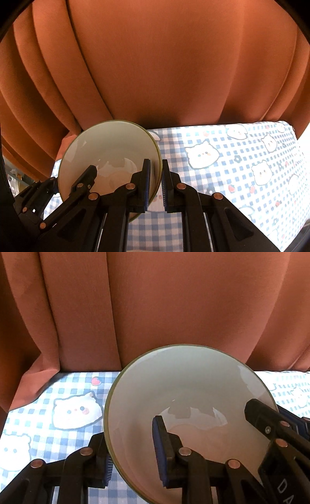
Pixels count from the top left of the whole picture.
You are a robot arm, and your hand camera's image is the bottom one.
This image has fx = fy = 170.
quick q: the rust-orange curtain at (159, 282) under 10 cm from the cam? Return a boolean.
False
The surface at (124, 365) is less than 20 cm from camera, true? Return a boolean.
False
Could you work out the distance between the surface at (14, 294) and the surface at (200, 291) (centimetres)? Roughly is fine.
Around 29 cm.
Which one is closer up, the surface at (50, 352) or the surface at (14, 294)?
The surface at (14, 294).
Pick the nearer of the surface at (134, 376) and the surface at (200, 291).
The surface at (134, 376).
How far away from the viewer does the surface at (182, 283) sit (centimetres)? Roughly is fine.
Around 23 cm.
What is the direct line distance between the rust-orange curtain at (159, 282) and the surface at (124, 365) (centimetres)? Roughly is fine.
Around 20 cm.
